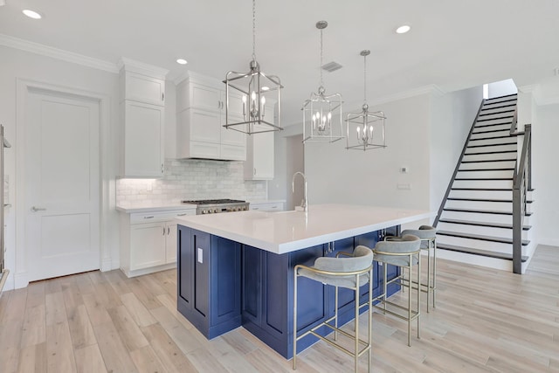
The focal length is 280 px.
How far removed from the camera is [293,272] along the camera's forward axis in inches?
77.4

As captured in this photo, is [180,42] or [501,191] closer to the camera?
[180,42]

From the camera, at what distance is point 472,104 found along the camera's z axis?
676cm

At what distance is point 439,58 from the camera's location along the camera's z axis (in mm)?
3586

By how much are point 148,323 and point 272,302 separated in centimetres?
118

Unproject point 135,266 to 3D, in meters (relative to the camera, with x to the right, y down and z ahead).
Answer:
(-1.80, 1.01, 3.54)

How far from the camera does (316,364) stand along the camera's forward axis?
190 cm

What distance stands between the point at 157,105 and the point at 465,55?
411 centimetres

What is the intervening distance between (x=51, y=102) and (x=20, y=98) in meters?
0.31

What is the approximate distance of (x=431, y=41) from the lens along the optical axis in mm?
3164

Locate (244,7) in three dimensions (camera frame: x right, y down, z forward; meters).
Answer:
(-0.31, -1.63, 2.57)

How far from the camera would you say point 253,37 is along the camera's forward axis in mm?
2861

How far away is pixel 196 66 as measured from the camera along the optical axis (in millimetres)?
3928

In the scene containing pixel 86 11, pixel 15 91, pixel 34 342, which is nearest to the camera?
pixel 34 342

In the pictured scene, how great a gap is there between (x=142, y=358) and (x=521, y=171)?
4941 millimetres

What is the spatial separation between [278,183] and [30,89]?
18.3 ft

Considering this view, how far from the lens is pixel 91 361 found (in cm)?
192

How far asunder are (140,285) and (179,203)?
4.19ft

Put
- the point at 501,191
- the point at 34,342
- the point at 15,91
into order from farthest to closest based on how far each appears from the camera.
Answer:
1. the point at 501,191
2. the point at 15,91
3. the point at 34,342

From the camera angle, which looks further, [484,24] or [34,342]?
[484,24]

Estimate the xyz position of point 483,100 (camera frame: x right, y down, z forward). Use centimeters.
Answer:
(547, -232, 757)

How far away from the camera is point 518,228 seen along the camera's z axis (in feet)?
12.2

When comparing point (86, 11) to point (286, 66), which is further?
point (286, 66)
